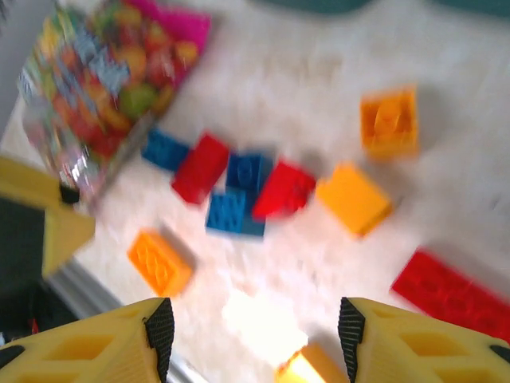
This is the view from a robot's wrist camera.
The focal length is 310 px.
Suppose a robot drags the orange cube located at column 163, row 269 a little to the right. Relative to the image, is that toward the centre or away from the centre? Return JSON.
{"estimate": "toward the centre"}
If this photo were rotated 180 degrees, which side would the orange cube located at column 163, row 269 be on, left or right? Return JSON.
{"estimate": "right"}
